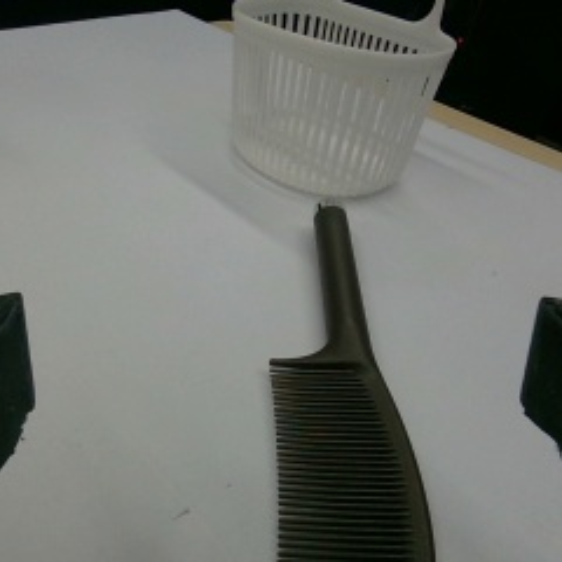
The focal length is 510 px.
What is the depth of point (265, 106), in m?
0.312
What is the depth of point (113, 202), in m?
0.309
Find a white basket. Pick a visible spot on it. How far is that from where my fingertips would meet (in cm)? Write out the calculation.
Where the fingertips would meet: pixel (273, 310), depth ≈ 11.2 cm
White basket: pixel (338, 64), depth ≈ 26.9 cm
Forward = object depth - fingertip depth = 26.9 - 11.2 = 15.7 cm
Right of the fingertips ≈ 4.7 cm
Down from the fingertips ≈ -12.1 cm
Total distance = sqrt(forward^2 + right^2 + down^2) = sqrt(15.7^2 + 4.7^2 + (-12.1)^2) = 20.4 cm
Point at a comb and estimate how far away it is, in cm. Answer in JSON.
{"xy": [352, 499], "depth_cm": 17.2}
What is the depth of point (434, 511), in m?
0.179
